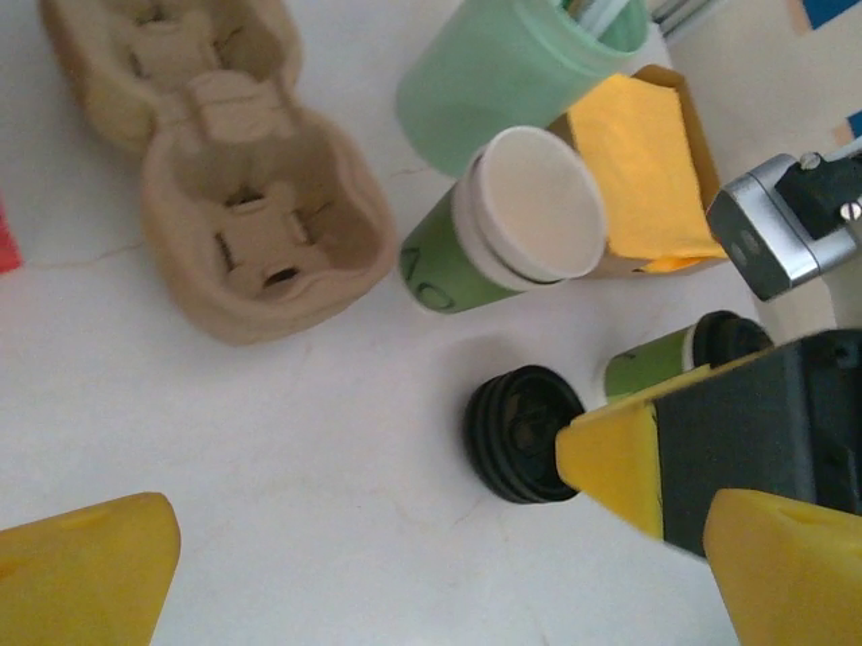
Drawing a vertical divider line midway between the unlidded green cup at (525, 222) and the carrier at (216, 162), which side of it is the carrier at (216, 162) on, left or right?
left
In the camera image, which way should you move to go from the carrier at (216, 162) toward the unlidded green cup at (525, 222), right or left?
right
